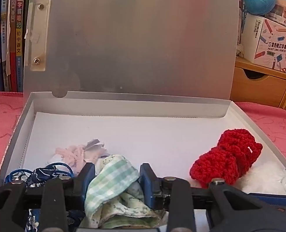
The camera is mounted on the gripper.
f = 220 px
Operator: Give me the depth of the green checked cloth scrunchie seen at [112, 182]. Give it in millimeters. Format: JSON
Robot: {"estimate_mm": 111}
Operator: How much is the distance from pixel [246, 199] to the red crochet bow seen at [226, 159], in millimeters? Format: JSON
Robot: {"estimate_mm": 117}
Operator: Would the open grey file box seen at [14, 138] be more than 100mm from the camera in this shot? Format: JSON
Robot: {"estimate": true}
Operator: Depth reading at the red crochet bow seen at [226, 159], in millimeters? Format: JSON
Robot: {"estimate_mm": 192}
